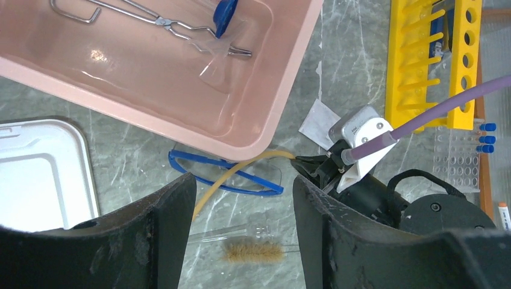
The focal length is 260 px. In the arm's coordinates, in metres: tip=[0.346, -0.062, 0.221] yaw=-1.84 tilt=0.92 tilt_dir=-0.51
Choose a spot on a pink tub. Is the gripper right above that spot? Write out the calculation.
Pink tub: pixel (259, 120)
Going straight down, the gripper lands at: (203, 158)
Offset right in the image ≈ 0.038 m
Offset up in the image ≈ 0.040 m
Image right, in the arm's axes = (cos(yaw), sin(yaw)) = (cos(-1.84), sin(-1.84)) = (-0.266, -0.964)
Image up, in the arm's axes = (-sin(yaw), cos(yaw)) = (0.964, -0.266)
Move = offset right · image right + offset up · image up = 0.038 · (-0.266, -0.964) + 0.040 · (0.964, -0.266) = (0.028, -0.047) m
New position = tip + move = (0.346, -0.062) + (0.028, -0.047) = (0.374, -0.109) m
Length of the move = √(0.028² + (-0.047)²) = 0.055 m
Lined up (within 0.02 m)? 0.055 ≥ 0.02, so no
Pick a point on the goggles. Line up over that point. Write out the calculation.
Goggles: pixel (229, 177)
Going straight down, the gripper lands at: (203, 158)
Offset right in the image ≈ 0.037 m
Offset up in the image ≈ -0.028 m
Image right, in the arm's axes = (cos(yaw), sin(yaw)) = (cos(-1.84), sin(-1.84)) = (-0.266, -0.964)
Image up, in the arm's axes = (-sin(yaw), cos(yaw)) = (0.964, -0.266)
Move = offset right · image right + offset up · image up = 0.037 · (-0.266, -0.964) + (-0.028) · (0.964, -0.266) = (-0.037, -0.028) m
New position = tip + move = (0.346, -0.062) + (-0.037, -0.028) = (0.309, -0.090) m
Length of the move = √((-0.037)² + (-0.028)²) = 0.046 m
Lined up before the move (within 0.02 m)? 0.046 ≥ 0.02, so no
